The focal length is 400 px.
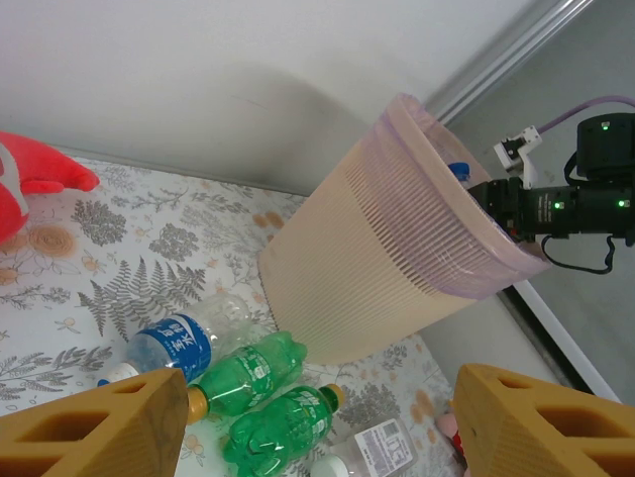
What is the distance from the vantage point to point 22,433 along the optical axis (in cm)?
6.4

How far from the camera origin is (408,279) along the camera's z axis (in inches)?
16.65

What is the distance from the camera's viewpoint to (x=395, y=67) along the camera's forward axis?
0.718m

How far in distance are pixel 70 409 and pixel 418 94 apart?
859 mm

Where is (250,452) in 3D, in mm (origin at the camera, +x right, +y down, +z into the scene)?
(-60, 192, 354)

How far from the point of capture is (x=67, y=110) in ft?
1.588

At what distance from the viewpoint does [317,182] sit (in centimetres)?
91.4

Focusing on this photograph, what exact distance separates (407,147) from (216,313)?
0.951 ft

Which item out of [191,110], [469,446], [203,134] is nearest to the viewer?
[469,446]

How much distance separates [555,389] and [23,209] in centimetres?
36.6

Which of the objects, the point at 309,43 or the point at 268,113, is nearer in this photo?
the point at 309,43

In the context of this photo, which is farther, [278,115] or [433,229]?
[278,115]

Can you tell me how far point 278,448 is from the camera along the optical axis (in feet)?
1.187

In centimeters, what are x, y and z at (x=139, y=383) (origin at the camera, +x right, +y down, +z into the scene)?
(-3.7, 3.0, 8.2)

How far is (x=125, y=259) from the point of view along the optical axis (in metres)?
0.437

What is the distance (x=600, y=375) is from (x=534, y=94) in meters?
0.544

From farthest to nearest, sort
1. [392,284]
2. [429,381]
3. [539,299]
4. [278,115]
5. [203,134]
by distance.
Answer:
[539,299] → [429,381] → [278,115] → [203,134] → [392,284]

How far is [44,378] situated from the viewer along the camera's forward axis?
0.316 metres

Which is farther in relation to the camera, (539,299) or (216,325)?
(539,299)

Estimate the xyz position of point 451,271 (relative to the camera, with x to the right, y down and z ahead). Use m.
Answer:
(0.136, 0.033, 0.405)

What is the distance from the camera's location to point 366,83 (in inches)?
28.26

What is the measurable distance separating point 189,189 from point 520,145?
1.484 feet

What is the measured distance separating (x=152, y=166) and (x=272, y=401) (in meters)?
0.367
